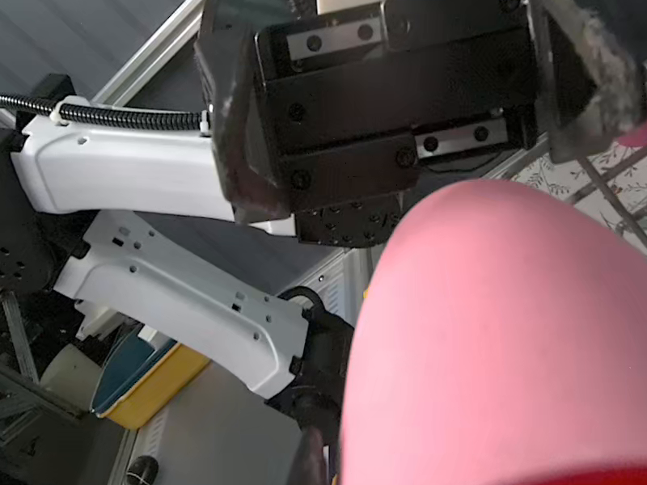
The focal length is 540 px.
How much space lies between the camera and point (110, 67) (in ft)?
2.17

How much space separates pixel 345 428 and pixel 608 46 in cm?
10.0

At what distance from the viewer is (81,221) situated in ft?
1.34

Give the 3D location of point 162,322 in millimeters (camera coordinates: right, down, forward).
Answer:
(-127, 55, 453)

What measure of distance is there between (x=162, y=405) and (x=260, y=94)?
0.83m

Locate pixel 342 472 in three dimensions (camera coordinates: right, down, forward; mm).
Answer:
(3, 30, 83)

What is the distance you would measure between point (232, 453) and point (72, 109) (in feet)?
1.65

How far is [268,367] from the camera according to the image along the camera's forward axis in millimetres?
468

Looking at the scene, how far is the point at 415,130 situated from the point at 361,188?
0.03 m

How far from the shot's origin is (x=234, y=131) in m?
0.14

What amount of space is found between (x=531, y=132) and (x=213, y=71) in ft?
0.40

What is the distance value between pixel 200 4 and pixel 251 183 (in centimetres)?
52.9

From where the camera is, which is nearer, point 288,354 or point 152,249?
point 152,249

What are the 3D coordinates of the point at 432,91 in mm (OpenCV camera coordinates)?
(40, -54, 196)

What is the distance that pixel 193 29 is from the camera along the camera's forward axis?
2.002 feet

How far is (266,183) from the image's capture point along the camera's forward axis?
16.9cm

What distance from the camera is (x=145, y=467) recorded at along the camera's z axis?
2.759 ft

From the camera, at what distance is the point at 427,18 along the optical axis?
0.18 metres

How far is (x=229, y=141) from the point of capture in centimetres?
13.1
